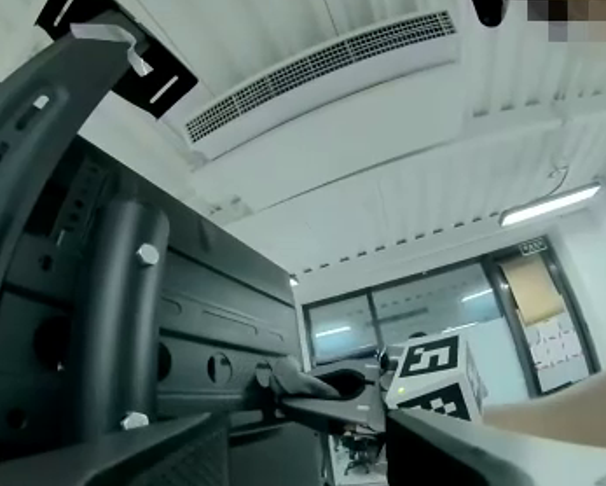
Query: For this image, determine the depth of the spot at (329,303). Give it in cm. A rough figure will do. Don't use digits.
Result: Three hundred seventy-six centimetres.
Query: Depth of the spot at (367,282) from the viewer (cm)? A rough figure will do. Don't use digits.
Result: Three hundred forty-nine centimetres.
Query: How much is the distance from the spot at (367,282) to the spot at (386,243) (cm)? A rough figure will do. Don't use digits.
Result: Sixty-three centimetres.
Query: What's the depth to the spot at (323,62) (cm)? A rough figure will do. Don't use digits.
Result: One hundred eleven centimetres.
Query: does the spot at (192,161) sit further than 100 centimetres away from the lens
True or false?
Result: True.
